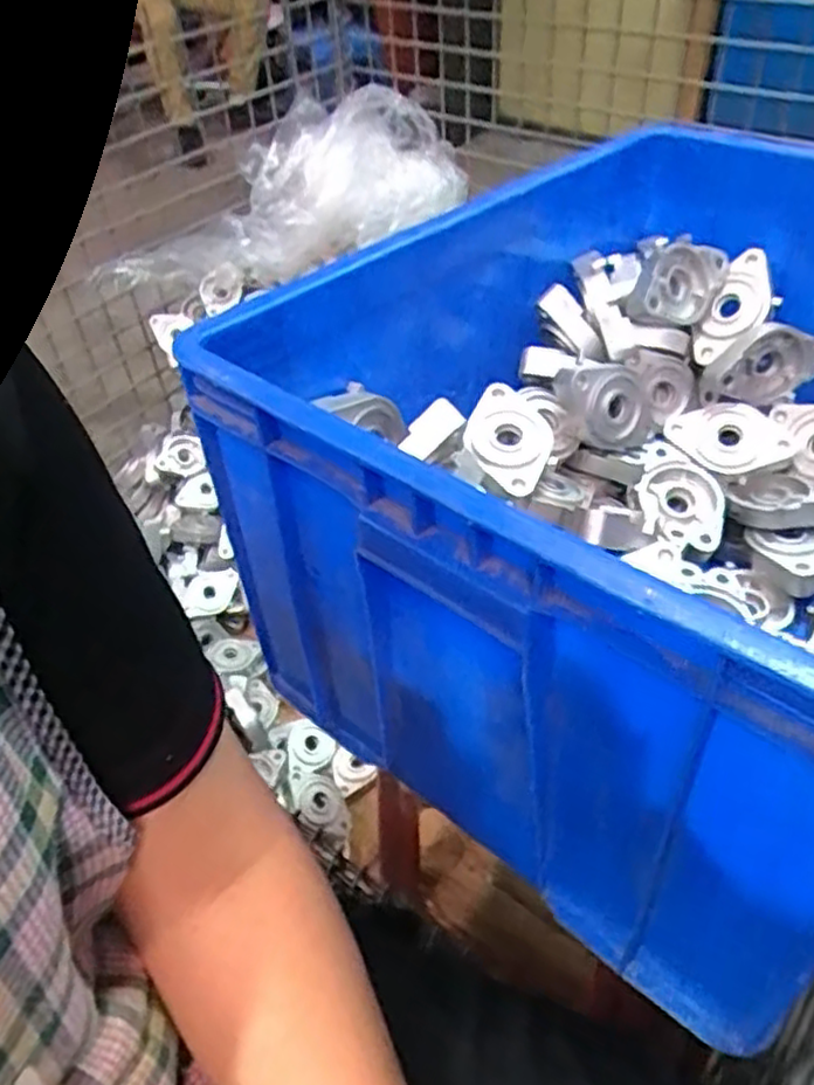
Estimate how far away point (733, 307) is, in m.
0.653
